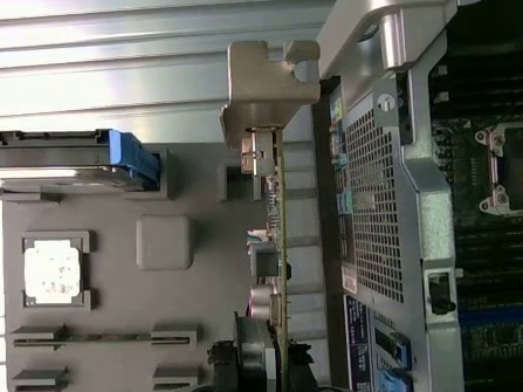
* **measured depth of the case wall at (381, 173):** 26.8 cm
* **measured depth of the point at (510, 33):** 34.5 cm
* **measured depth of the point at (509, 119):** 38.3 cm
* **measured depth of the point at (201, 7):** 39.1 cm
